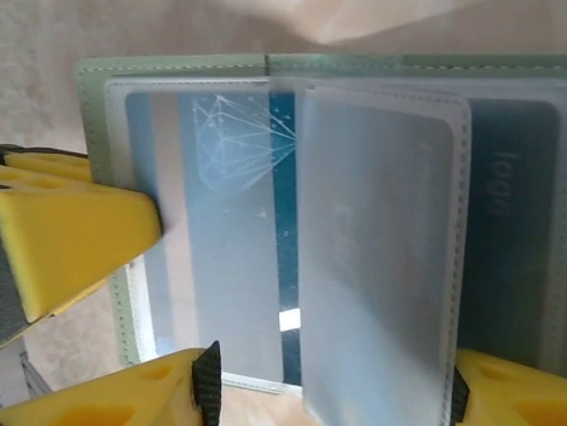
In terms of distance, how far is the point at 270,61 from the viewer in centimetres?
12.1

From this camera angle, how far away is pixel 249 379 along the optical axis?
148 millimetres

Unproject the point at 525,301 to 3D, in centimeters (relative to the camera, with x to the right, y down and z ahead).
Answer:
(4.6, 1.7, 8.7)

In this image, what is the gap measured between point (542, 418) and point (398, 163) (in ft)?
0.15

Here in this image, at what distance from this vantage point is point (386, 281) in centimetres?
9.4

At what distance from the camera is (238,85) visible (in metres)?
0.12

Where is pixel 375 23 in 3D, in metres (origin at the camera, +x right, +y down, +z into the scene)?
(0.021, -0.043, 0.105)

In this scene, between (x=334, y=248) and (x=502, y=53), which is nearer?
(x=502, y=53)

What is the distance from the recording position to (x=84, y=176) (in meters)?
0.16

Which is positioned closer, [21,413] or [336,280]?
[21,413]

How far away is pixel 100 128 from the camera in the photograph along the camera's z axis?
0.14 meters

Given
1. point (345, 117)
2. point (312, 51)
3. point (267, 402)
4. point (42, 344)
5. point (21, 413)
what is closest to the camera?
point (21, 413)

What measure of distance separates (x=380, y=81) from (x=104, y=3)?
167 millimetres

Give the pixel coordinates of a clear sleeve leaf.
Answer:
[383,283]

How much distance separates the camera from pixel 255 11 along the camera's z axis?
0.14 meters

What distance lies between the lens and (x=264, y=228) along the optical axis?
5.06 inches

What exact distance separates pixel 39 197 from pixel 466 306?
106 mm

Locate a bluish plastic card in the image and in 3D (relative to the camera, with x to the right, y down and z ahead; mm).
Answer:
[284,224], at (1, 3, 124)

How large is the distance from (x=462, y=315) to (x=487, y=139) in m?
0.04
